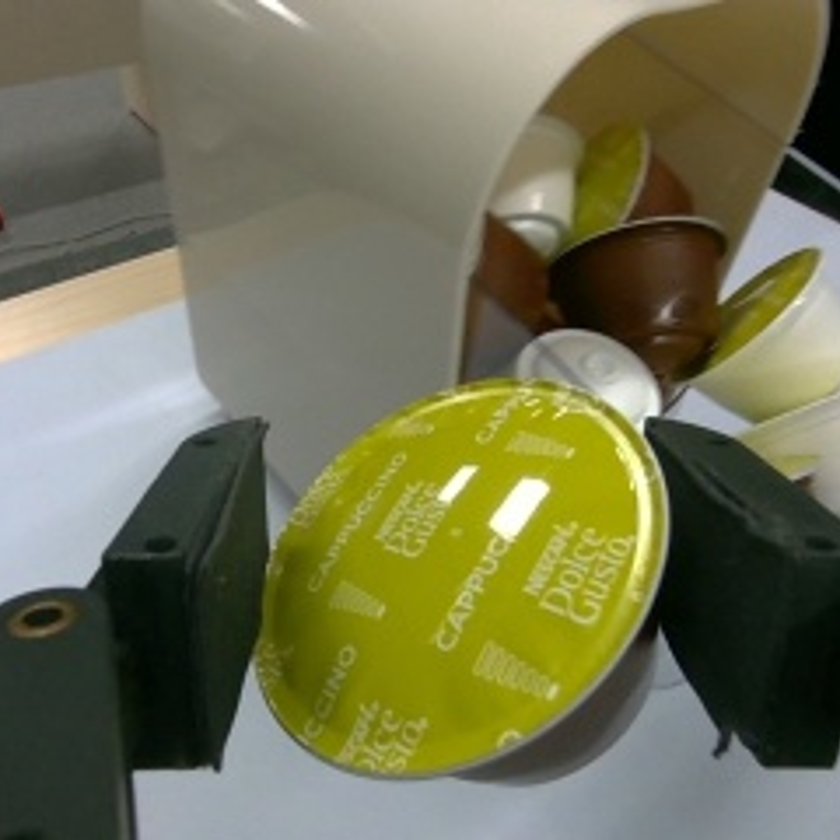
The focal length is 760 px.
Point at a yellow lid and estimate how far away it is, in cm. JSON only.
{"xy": [467, 565], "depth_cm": 8.5}
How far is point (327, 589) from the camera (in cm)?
9.2
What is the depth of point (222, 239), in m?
0.25
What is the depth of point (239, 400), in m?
0.31
